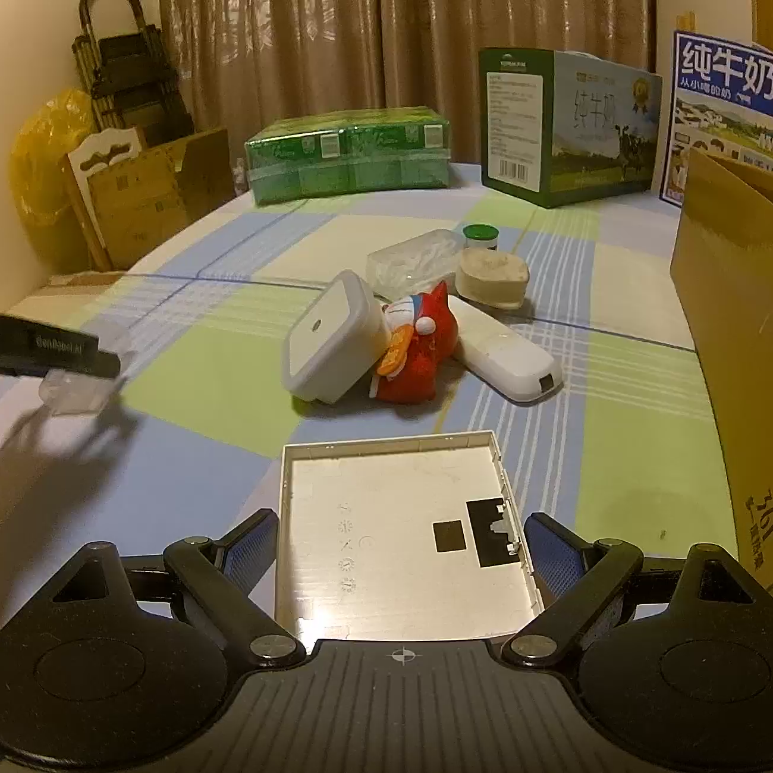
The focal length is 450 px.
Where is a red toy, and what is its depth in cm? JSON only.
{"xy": [421, 323], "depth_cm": 22.4}
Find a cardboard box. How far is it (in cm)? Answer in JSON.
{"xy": [147, 197], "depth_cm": 98.5}
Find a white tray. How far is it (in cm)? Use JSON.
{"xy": [362, 567], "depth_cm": 13.3}
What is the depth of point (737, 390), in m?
0.190
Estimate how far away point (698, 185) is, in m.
0.260
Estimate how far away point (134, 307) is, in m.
0.367
